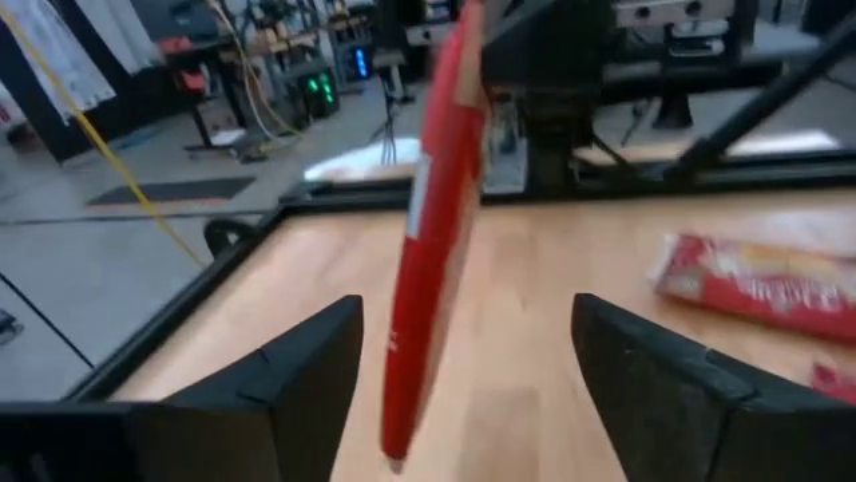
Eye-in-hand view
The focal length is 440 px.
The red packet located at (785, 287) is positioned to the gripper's right.
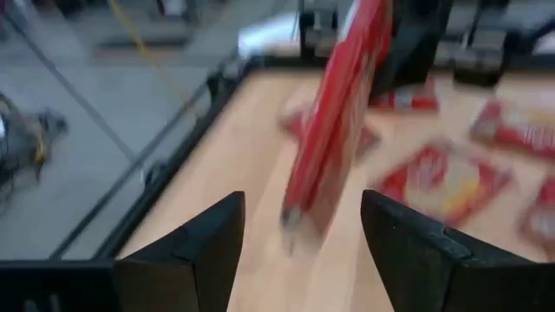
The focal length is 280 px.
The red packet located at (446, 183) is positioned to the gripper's right.
